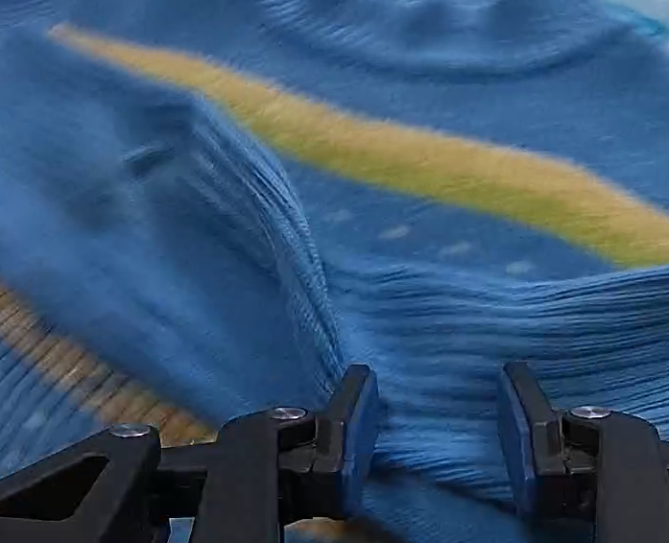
The camera depth at the folded sleeve at x=628, y=316 is 154 mm.
From the lens, pixel x=292, y=93 is about 235 mm away.
Pixel x=547, y=360 lies at roughly 152 mm from the camera.
Seen from the camera, pixel x=536, y=274 lies at a depth of 181 mm.
The segment joining pixel x=547, y=360 and the folded sleeve at x=628, y=316 has a length of 22 mm.
Between pixel x=389, y=22 and pixel x=311, y=480, the lens is nearest to pixel x=311, y=480.
In camera coordinates, pixel x=25, y=194 has a depth of 209 mm.
